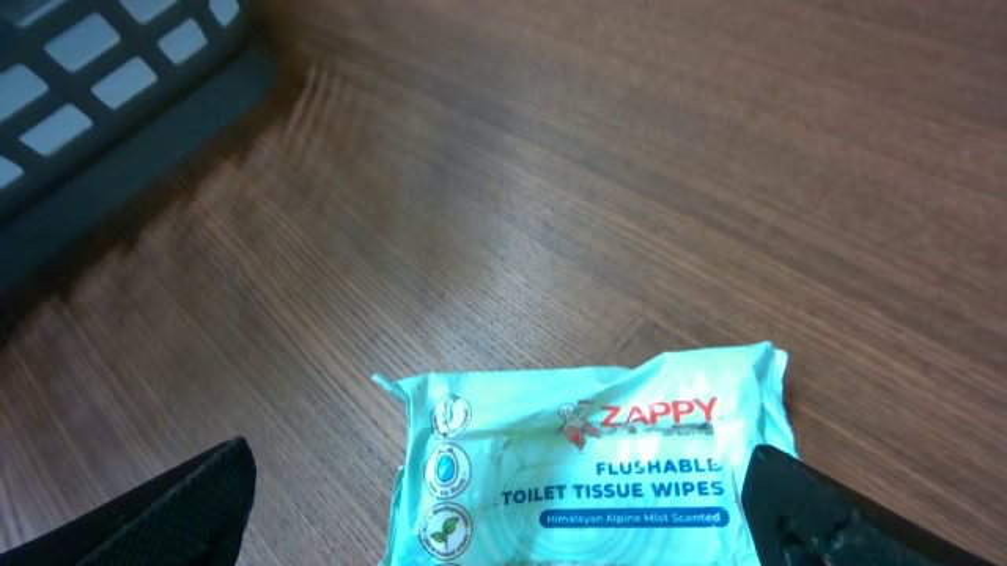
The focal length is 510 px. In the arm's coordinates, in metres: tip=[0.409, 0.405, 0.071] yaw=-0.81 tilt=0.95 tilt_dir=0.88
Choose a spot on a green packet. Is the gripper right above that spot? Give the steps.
Green packet: pixel (575, 466)
Spot straight below the gripper: (532, 501)
Error right in the picture: about 0.013 m
Error up in the picture: about 0.009 m
Picture right, in the arm's axes = (cos(yaw), sin(yaw)) = (cos(-0.81), sin(-0.81)) = (0.689, -0.724)
Picture up, in the arm's axes = (-sin(yaw), cos(yaw)) = (0.724, 0.689)
Move = error right * picture right + error up * picture up = 0.013 * (0.689, -0.724) + 0.009 * (0.724, 0.689) = (0.015, -0.003) m
New position = tip + move = (0.409, 0.405) + (0.015, -0.003) = (0.424, 0.402) m
Length of the move = sqrt(0.015^2 + (-0.003)^2) = 0.015 m
Lined up (within 0.02 m)? 0.015 < 0.02, so yes
